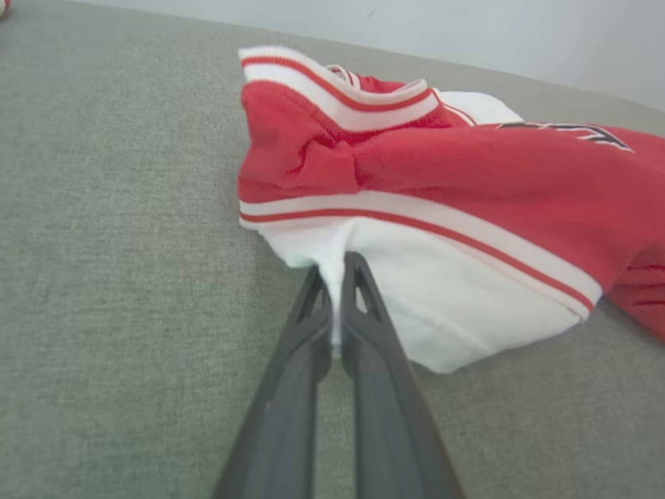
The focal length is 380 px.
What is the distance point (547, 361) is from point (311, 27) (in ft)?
1.731

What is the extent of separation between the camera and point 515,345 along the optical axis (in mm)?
152

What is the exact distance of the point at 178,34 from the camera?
286 mm

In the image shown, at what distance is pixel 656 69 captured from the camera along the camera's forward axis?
0.689 metres

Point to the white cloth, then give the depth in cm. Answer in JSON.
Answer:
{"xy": [449, 301], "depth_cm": 14.4}

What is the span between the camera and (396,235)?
14.5cm

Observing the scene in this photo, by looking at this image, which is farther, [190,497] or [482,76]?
[482,76]

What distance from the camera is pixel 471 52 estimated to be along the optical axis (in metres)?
0.599

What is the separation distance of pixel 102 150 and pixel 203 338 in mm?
107

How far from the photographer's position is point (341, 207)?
14.6 cm

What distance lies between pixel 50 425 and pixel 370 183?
0.131m

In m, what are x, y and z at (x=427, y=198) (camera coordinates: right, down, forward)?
(0.040, -0.021, 0.156)

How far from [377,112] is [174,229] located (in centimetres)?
9.7

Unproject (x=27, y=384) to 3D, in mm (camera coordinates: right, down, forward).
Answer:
(-91, 41, 109)

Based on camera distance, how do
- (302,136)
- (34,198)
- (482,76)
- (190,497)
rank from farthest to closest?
(482,76) → (34,198) → (302,136) → (190,497)

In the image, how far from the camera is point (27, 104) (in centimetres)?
18.4

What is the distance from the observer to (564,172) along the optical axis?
157 mm

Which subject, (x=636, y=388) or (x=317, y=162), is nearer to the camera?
(x=317, y=162)
